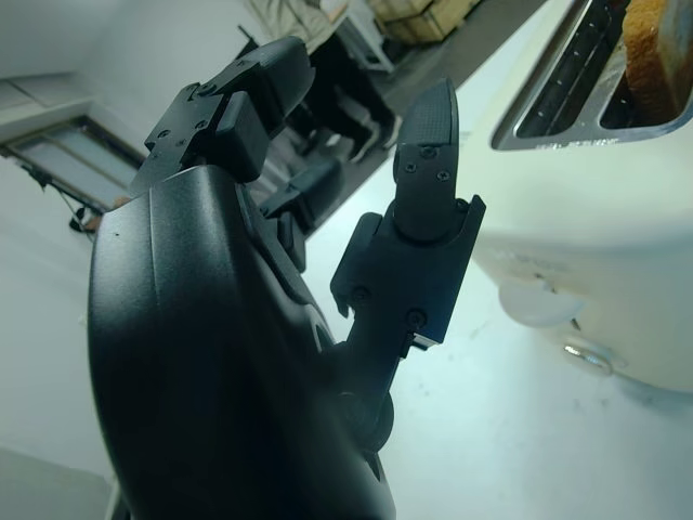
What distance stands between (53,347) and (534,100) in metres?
1.50

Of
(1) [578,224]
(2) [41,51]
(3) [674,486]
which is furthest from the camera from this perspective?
(2) [41,51]

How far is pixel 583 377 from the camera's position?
0.20 meters

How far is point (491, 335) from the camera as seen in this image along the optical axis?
0.25 meters

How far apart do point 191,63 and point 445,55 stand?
167.9 centimetres

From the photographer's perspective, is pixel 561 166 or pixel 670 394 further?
pixel 670 394

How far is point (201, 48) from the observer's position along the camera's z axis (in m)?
2.17

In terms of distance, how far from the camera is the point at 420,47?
6.953ft

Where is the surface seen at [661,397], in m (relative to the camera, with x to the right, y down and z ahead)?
(0.175, 0.079, 0.169)

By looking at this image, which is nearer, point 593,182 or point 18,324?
point 593,182

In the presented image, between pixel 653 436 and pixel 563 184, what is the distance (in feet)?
0.50

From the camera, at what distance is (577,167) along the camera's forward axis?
0.12 m

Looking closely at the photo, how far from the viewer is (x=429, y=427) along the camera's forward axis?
244mm

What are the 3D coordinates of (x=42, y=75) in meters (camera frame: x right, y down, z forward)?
(-1.913, -1.141, 2.023)

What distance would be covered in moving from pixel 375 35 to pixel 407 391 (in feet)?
7.92

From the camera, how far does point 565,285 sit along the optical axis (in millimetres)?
130

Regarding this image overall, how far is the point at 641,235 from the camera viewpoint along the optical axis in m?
0.10

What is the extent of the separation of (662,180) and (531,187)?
0.129ft

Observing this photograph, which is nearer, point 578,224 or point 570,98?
point 578,224

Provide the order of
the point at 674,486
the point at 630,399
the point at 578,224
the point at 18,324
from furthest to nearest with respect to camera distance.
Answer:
1. the point at 18,324
2. the point at 630,399
3. the point at 674,486
4. the point at 578,224

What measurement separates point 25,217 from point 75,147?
0.75 metres

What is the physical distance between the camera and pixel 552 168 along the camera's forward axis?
0.13m

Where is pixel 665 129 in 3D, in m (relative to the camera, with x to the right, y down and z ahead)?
(0.109, -0.041, 0.104)
